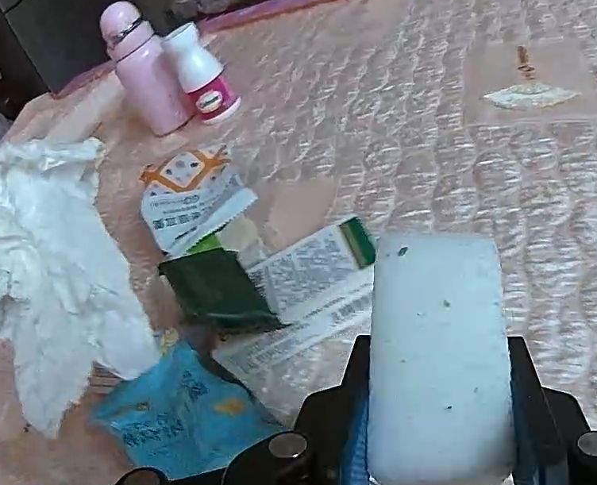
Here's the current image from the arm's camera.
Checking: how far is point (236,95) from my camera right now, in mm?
524 mm
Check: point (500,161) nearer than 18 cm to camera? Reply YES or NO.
NO
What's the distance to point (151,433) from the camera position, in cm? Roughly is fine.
20 cm
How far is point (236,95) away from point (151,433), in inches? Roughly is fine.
16 in
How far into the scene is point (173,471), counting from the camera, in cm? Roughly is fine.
19 cm
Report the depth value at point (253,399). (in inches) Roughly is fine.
8 in
